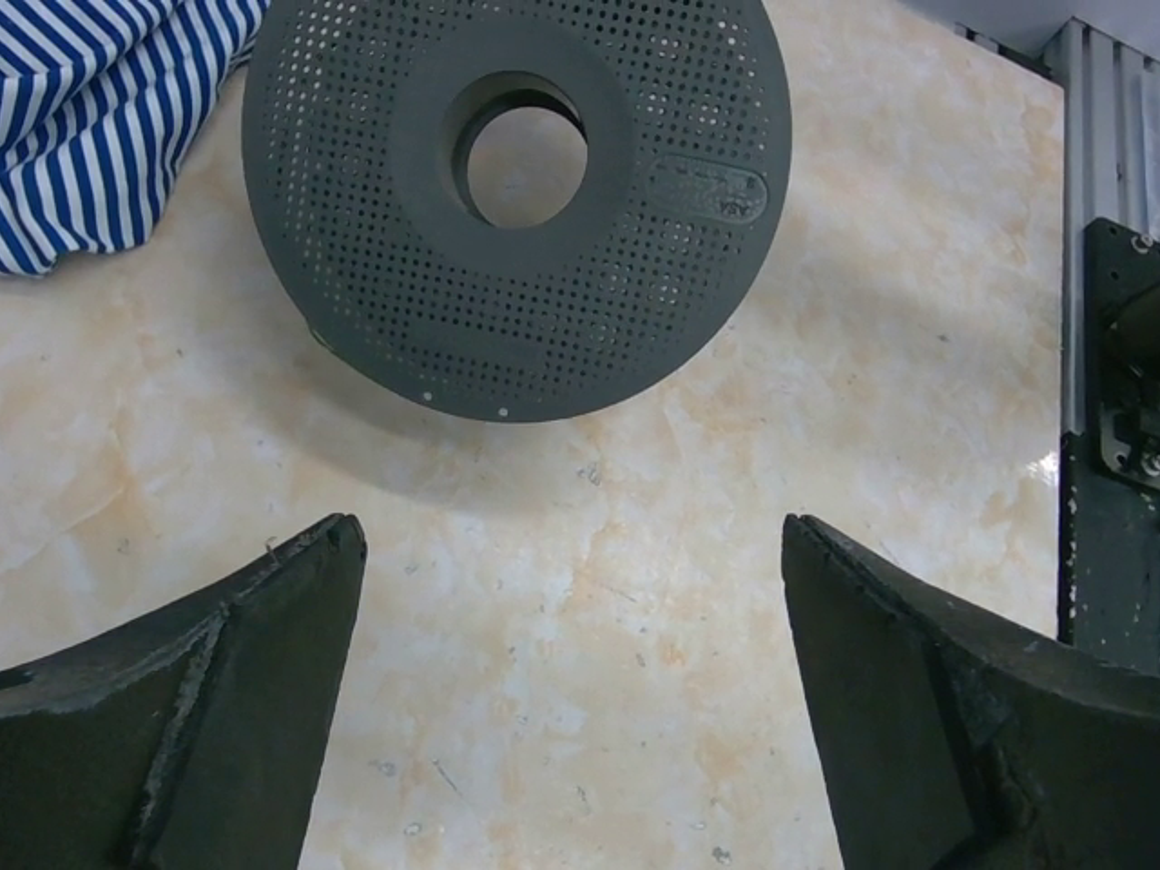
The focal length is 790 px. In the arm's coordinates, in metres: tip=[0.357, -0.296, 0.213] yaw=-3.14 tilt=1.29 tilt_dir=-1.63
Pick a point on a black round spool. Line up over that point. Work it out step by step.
Black round spool: pixel (512, 325)
Where the gripper would land: (479, 668)
Error right in the image ≈ -0.001 m
Error up in the image ≈ 0.111 m
Image right, in the arm's axes = (cos(yaw), sin(yaw)) = (cos(-3.14), sin(-3.14)) = (-1.000, -0.002)
Image up, in the arm's axes = (-sin(yaw), cos(yaw)) = (0.002, -1.000)
Move = error right * image right + error up * image up = -0.001 * (-1.000, -0.002) + 0.111 * (0.002, -1.000) = (0.001, -0.111) m
Goal = tip + move = (0.357, -0.296) + (0.001, -0.111) = (0.358, -0.407) m
Length of the move = sqrt(0.001^2 + (-0.111)^2) = 0.111 m
Lined up before the move (within 0.02 m)? 0.111 >= 0.02, so no
